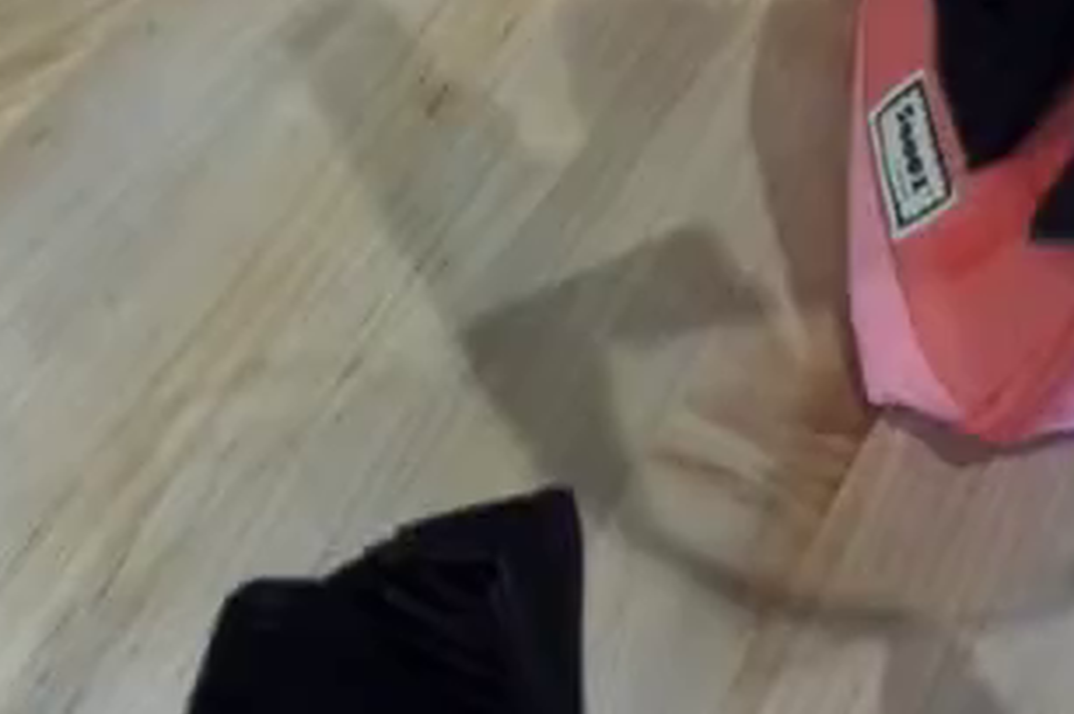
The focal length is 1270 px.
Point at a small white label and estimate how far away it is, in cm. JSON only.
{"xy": [904, 127], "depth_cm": 31.3}
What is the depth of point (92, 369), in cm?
30.9
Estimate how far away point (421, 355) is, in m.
0.321
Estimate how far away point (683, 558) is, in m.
0.310
